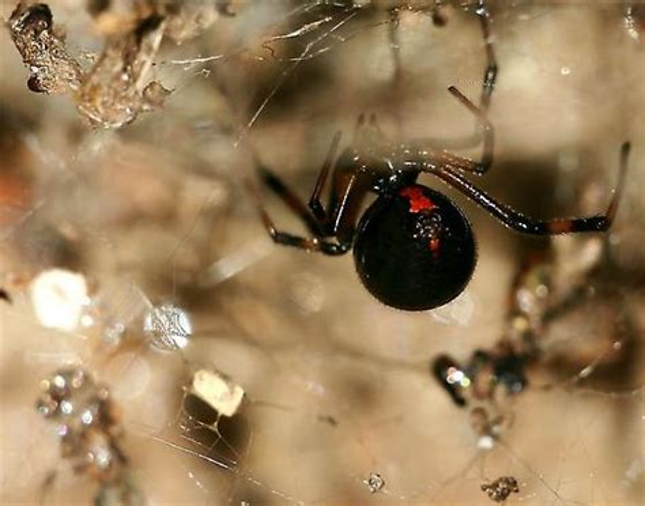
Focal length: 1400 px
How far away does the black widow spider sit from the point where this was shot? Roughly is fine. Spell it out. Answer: Eighty-four millimetres.
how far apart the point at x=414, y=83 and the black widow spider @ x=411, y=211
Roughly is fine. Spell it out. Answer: Fifteen millimetres.
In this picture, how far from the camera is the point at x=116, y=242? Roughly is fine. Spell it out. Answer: One hundred one millimetres.
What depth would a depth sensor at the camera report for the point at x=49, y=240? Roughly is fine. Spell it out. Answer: Ninety-nine millimetres.
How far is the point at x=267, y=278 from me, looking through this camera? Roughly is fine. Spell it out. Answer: One hundred two millimetres.
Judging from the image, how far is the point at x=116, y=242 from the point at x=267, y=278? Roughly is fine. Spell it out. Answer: Eleven millimetres.
